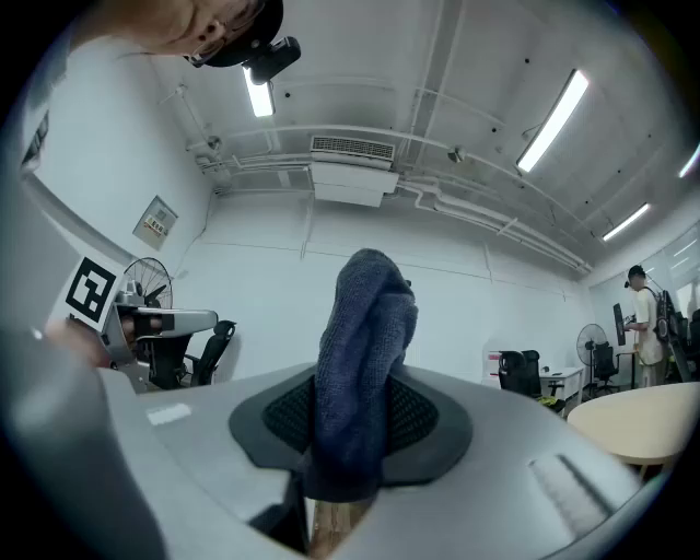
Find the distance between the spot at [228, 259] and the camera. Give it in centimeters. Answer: 187.4 centimeters
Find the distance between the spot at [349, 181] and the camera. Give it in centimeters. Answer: 177.3 centimeters
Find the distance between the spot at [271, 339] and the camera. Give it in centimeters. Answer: 158.5 centimeters
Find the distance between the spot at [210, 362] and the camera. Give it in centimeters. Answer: 115.2 centimeters
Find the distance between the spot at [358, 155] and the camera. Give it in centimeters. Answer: 151.0 centimeters
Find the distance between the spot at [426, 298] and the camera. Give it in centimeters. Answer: 184.7 centimeters
